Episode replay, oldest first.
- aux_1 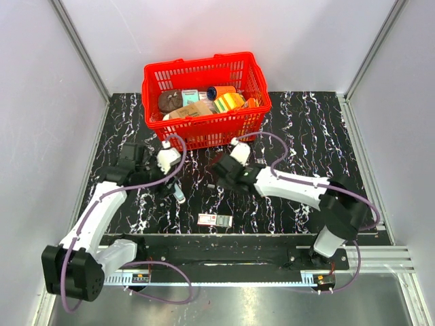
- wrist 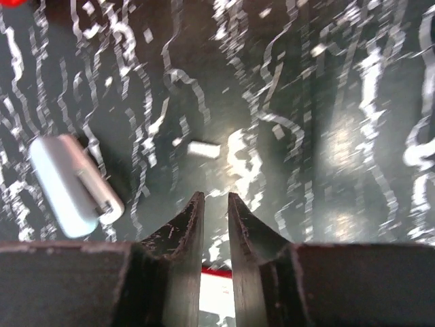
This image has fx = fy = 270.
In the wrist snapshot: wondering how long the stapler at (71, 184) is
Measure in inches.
3.8
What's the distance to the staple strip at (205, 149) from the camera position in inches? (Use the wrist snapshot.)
9.3
